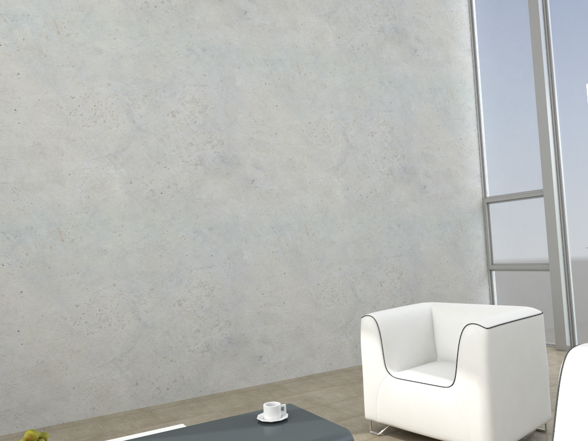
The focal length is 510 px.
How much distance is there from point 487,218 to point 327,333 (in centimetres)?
252

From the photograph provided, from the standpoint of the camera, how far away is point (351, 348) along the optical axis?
478 cm

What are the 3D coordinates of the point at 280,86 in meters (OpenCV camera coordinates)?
(-0.12, -1.21, 4.61)

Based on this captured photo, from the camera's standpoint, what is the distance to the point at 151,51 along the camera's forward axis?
4.02 meters

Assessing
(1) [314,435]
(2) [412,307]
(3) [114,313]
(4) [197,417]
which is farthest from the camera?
(3) [114,313]

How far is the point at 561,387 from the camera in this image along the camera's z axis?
1794mm

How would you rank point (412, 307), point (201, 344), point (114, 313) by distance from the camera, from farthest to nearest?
point (201, 344), point (114, 313), point (412, 307)

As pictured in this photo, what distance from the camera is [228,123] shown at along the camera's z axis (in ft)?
14.2

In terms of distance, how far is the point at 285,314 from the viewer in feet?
14.6

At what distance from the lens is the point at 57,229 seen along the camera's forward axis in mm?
3570

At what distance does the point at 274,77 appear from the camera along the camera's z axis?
4.59 meters

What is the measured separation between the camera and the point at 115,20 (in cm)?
389

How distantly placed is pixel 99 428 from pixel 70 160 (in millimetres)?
1849

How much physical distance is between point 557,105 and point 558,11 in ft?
3.13

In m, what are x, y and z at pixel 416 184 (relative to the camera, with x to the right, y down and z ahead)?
(1.30, -0.39, 5.39)

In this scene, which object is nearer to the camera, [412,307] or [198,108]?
[412,307]

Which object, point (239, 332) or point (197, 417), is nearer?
point (197, 417)

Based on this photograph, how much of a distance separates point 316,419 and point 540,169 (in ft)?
14.1

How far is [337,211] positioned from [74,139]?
2.36 m

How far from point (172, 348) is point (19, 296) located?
3.73 ft

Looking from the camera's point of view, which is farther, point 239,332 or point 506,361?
point 239,332

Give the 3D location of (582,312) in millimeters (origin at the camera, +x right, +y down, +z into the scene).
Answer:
(2816, 894, 4969)

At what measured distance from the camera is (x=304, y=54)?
4778 mm
